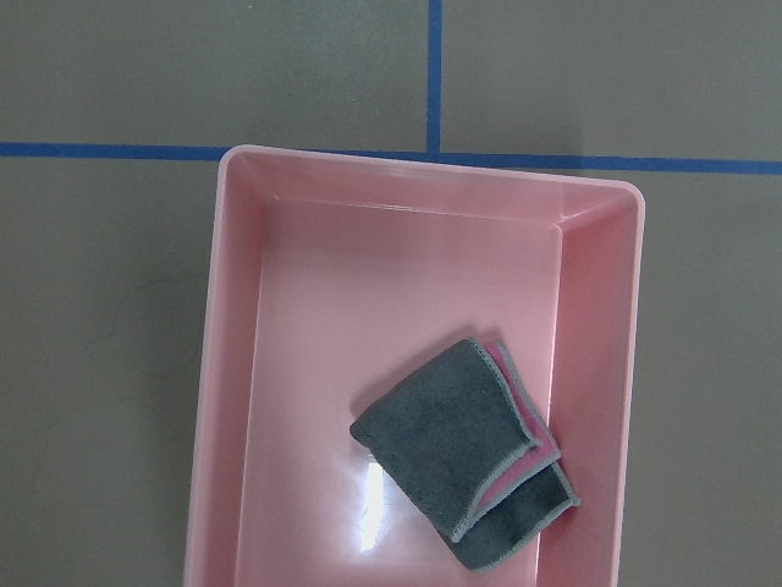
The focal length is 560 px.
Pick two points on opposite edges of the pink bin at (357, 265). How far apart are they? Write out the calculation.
Actual size ≈ 24.7 cm
Edges: (202, 365), (628, 399)
Size in the image = √((628 − 202)² + (399 − 365)²) = 427 px
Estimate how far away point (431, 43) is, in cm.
42.6
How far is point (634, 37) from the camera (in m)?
0.435
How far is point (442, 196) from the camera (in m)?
0.379
